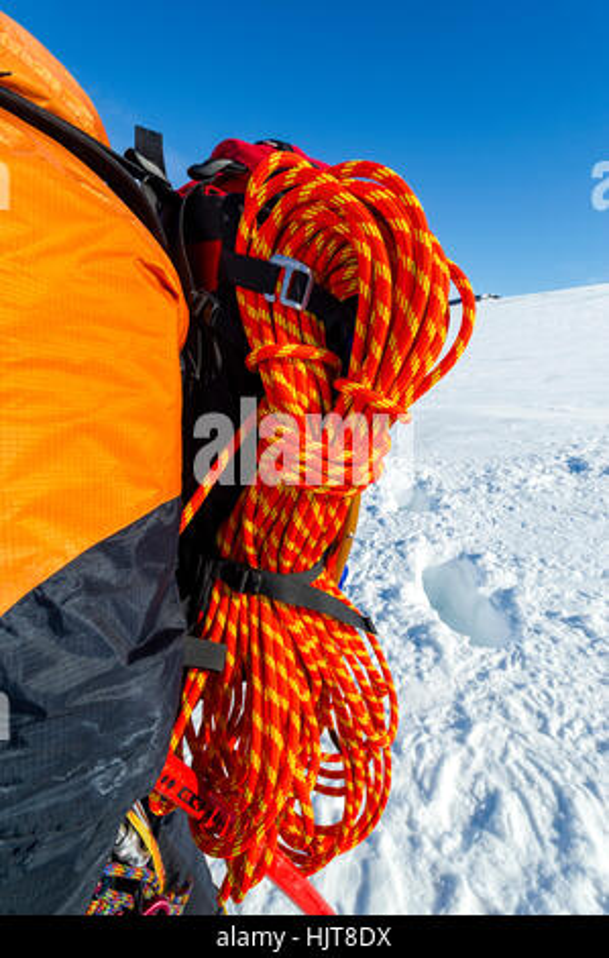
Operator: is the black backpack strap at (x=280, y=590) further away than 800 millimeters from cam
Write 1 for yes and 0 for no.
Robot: 0
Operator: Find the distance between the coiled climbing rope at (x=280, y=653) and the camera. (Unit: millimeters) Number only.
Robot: 449
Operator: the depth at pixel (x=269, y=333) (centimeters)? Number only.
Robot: 41.8
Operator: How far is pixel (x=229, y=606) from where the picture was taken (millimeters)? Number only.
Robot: 461
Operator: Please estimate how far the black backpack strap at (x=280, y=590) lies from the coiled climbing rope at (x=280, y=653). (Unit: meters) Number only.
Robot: 0.045
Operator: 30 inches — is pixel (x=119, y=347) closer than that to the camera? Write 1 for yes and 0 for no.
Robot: 1
